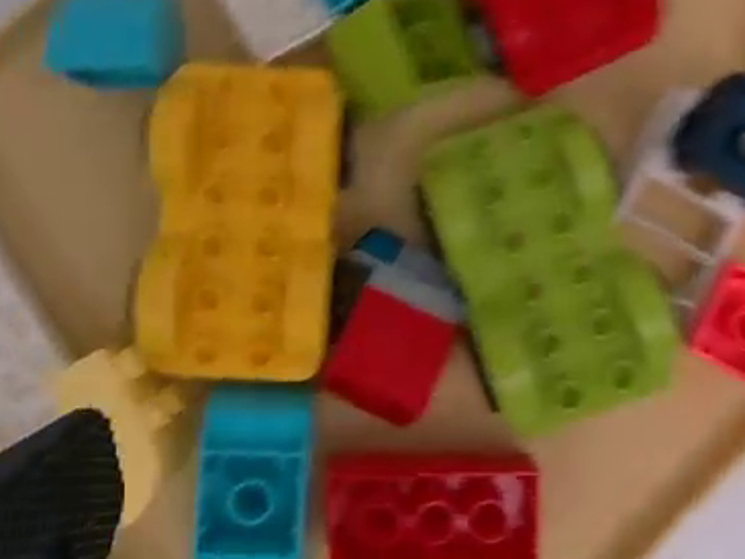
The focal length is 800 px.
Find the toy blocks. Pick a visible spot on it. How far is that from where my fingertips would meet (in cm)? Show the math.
Where the fingertips would meet: pixel (472, 449), depth ~ 9.5 cm
Toy blocks: pixel (433, 517), depth ~ 24.6 cm
Ahead = object depth - fingertip depth = 24.6 - 9.5 = 15.1 cm
Right of the fingertips ~ -1.1 cm
Down from the fingertips ~ 7.6 cm
Distance = sqrt(ahead**2 + right**2 + down**2) = sqrt(15.1**2 + (-1.1)**2 + 7.6**2) = 16.9 cm
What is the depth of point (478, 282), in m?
0.24
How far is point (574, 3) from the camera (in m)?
0.25
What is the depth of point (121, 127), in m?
0.27
